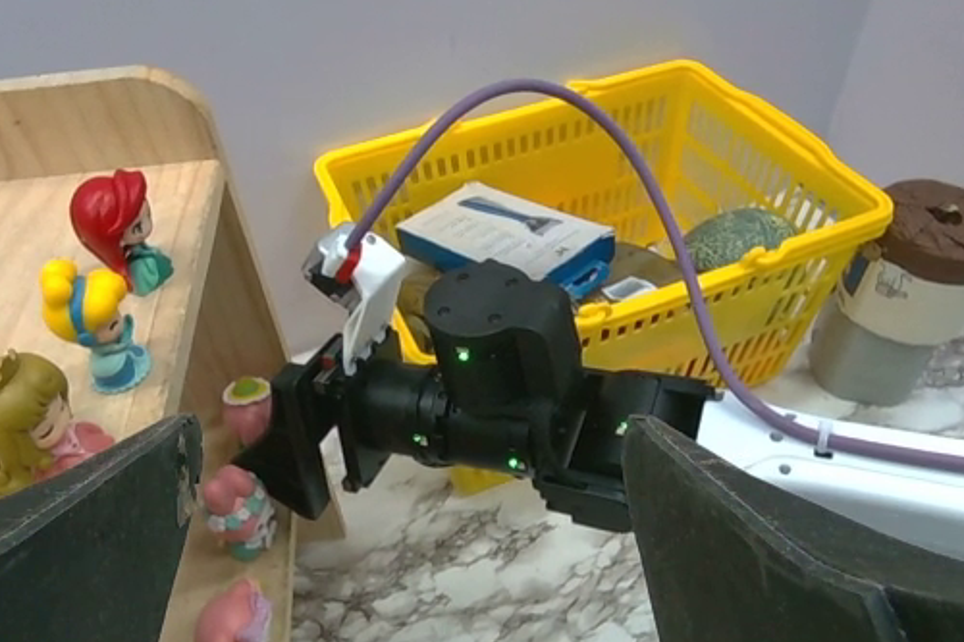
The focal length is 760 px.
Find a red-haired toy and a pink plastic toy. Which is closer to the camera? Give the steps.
Red-haired toy: at (112, 214), depth ≈ 32.0 cm
Pink plastic toy: at (240, 521), depth ≈ 45.2 cm
Depths: 32.0 < 45.2
Answer: red-haired toy
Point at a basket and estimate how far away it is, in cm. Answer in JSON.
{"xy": [720, 147], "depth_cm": 82.3}
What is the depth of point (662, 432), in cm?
13.2
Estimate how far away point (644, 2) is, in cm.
79.4
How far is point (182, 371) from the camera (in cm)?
32.4
